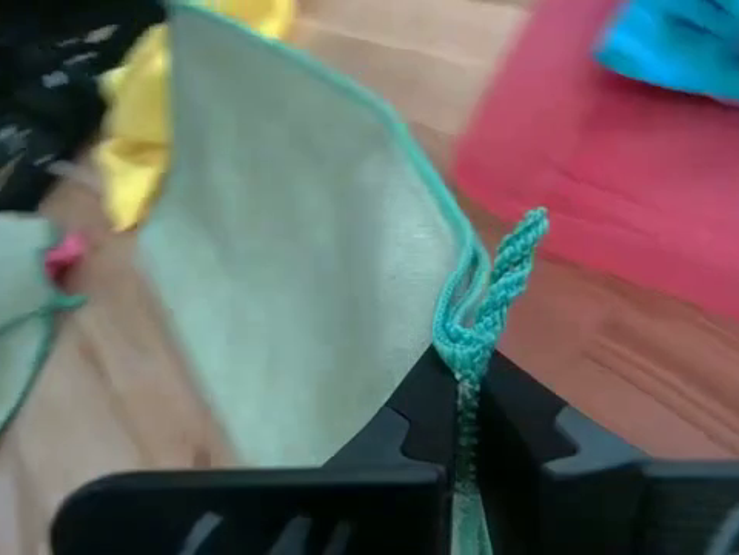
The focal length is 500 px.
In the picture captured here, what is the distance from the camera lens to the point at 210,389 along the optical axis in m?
0.323

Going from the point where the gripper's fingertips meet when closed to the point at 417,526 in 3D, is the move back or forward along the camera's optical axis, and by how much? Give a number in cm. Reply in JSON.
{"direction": "back", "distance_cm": 7.3}

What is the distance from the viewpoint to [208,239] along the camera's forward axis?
0.378 metres

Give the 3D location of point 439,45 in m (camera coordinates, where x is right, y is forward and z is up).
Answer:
(0.047, 0.324, 0.153)

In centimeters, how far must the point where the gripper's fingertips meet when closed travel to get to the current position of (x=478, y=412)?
2.4

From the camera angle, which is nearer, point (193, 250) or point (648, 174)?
point (648, 174)

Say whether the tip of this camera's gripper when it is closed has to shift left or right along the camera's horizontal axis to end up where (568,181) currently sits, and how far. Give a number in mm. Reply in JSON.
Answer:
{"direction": "right", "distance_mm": 77}

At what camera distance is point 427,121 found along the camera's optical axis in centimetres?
30.5

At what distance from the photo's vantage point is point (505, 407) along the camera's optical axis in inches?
2.82

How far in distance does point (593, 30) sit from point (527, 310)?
0.483 ft

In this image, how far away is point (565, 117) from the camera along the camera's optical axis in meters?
0.245

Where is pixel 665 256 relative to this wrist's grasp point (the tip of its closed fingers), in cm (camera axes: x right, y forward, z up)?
(10.4, 9.0, 2.8)

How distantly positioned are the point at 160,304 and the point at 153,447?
0.349 ft

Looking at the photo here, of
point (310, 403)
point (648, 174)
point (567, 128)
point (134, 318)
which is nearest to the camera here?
point (648, 174)

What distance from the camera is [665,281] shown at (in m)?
0.195

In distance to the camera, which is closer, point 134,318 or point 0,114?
point 134,318

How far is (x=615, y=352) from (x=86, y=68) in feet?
2.016

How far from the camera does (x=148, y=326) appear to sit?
1.270 ft

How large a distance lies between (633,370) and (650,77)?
0.129 meters

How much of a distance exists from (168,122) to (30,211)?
27.1 cm

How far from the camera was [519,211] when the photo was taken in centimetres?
24.4

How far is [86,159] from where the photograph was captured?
0.571 metres

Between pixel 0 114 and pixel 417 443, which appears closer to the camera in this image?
pixel 417 443

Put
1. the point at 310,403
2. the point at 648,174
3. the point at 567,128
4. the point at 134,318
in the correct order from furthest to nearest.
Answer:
1. the point at 134,318
2. the point at 310,403
3. the point at 567,128
4. the point at 648,174

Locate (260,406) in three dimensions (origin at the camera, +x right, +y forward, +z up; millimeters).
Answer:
(-62, 293, -74)

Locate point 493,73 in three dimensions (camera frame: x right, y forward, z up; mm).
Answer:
(73, 286, 120)

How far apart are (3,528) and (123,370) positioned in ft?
0.487
